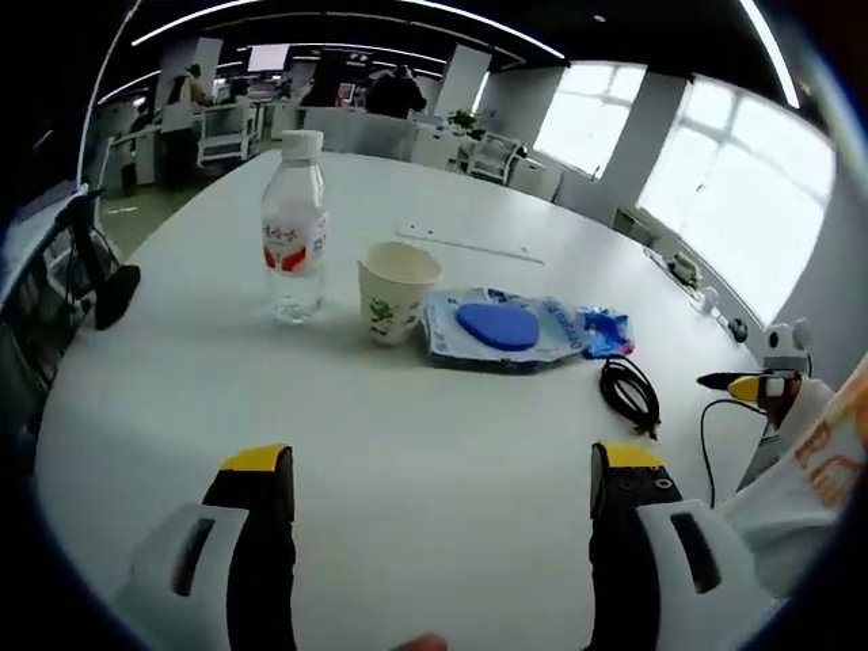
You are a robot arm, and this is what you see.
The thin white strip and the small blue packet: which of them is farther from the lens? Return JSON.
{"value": "thin white strip"}
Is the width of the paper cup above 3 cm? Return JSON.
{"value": true}
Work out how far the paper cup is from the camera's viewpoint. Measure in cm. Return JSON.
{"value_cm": 22.4}
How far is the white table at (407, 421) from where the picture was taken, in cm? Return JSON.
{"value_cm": 21.9}
